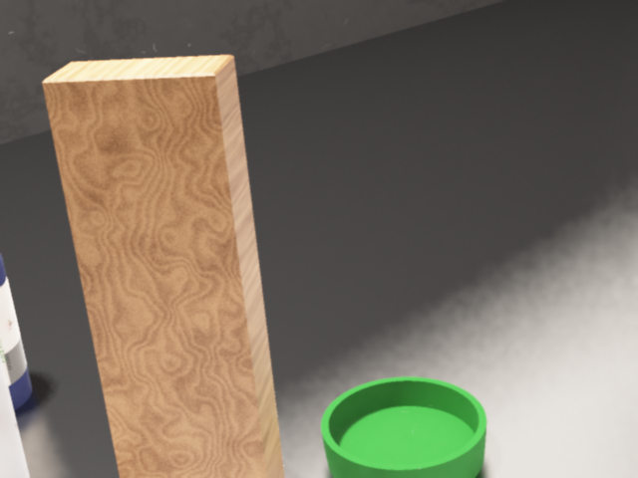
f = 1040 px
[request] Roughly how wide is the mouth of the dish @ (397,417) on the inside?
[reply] 6.8 cm.
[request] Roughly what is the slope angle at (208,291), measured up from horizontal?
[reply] 90 degrees.
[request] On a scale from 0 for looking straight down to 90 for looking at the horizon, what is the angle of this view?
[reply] 67 degrees.
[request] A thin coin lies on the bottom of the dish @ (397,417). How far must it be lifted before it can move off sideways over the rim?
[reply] 1.4 cm.
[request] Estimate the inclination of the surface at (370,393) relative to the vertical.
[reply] 3 degrees.
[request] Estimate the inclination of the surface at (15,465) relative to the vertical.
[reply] 0 degrees.
